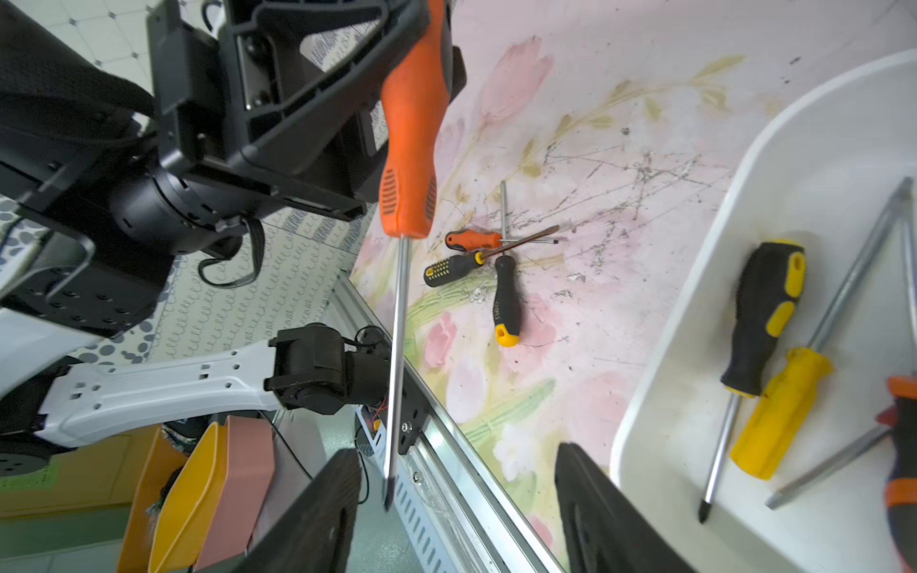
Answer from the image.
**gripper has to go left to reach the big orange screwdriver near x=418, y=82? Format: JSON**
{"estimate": true}

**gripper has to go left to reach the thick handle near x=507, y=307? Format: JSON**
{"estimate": false}

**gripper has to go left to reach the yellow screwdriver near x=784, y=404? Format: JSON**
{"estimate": false}

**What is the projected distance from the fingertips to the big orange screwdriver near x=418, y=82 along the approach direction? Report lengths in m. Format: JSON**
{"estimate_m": 0.076}

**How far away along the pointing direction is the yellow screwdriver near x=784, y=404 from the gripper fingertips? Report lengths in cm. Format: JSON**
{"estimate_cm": 6.2}

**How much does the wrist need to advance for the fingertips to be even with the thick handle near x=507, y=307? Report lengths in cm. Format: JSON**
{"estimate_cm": 20.7}

